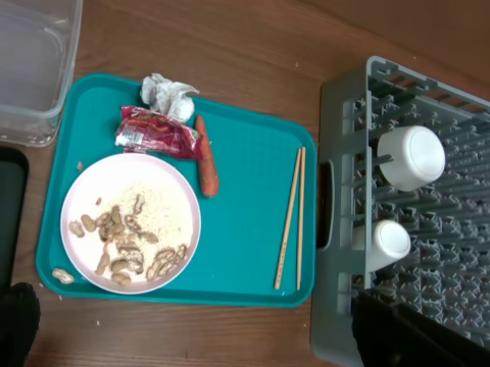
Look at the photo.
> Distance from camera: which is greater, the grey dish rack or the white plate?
grey dish rack
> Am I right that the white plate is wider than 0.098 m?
yes
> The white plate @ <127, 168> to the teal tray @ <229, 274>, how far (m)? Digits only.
0.218
